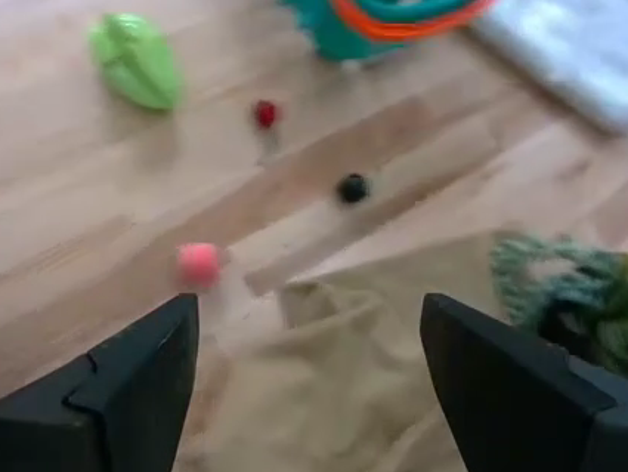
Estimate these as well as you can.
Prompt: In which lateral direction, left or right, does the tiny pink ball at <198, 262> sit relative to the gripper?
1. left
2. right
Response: 1.

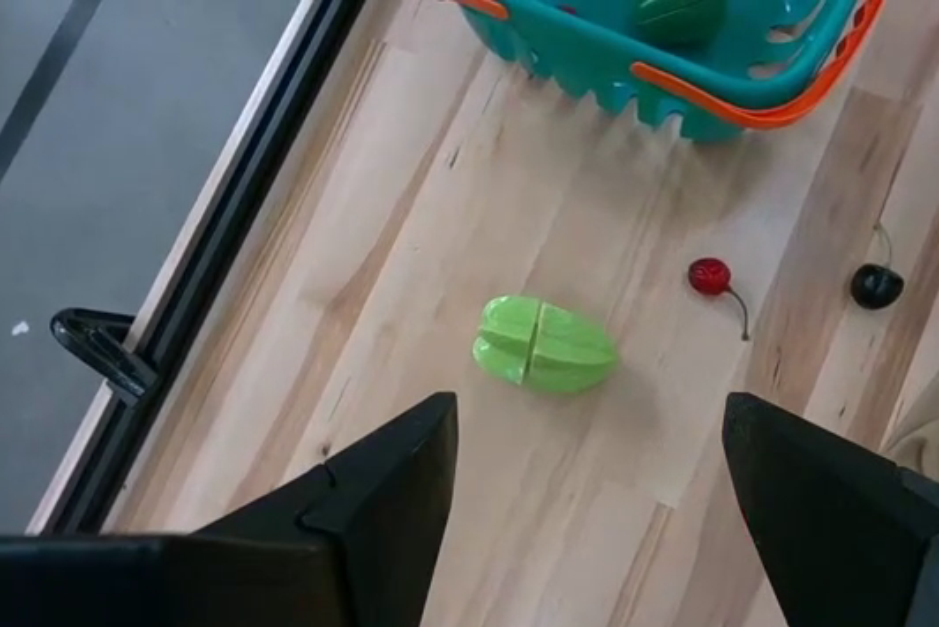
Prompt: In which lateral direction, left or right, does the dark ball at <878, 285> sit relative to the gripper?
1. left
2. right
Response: 2.

